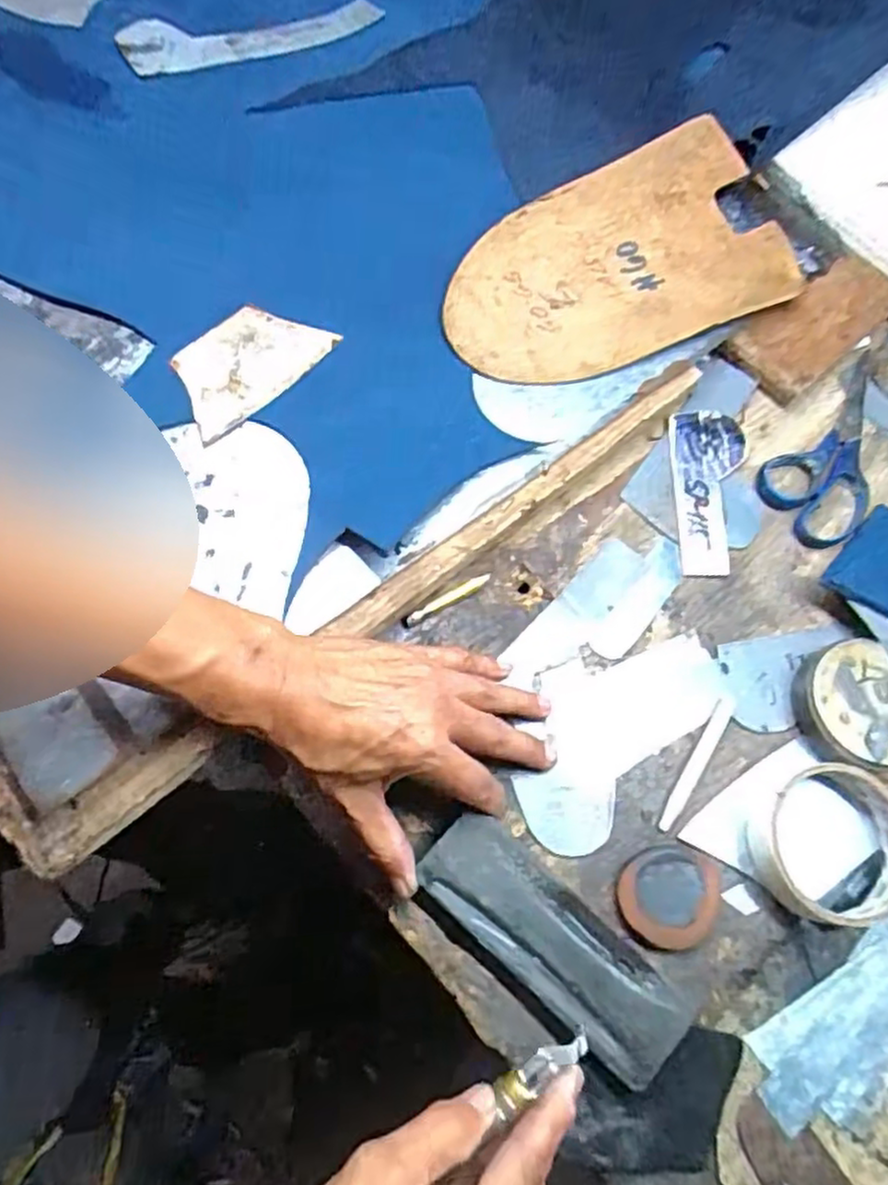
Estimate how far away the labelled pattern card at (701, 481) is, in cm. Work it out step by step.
Edges: (706, 411), (706, 578)
Physical size across the view ≈ 11.3 cm
Size in pixels = 578 − 411 = 167 px
Focal length ≈ 700 px
Depth = focal length × physical size / size in pixels = 700 × 11.3 / 167 = 47.4 cm
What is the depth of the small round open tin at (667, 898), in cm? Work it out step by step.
Edges: (667, 844), (667, 952)
Physical size across the view ≈ 5.8 cm
Size in pixels = 952 − 844 = 108 px
Depth = focal length × physical size / size in pixels = 700 × 5.8 / 108 = 37.6 cm
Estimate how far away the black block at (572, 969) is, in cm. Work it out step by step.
Edges: (435, 843), (668, 1057)
Physical size across the view ≈ 16.4 cm
Size in pixels = √((668 − 435)² + (1057 − 843)²) = 316 px
Depth = focal length × physical size / size in pixels = 700 × 16.4 / 316 = 36.3 cm
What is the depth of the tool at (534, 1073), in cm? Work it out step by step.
Edges: (495, 1113), (584, 1034)
Physical size across the view ≈ 5.7 cm
Size in pixels = √((584 − 495)² + (1113 − 1034)²) = 119 px
Depth = focal length × physical size / size in pixels = 700 × 5.7 / 119 = 33.5 cm
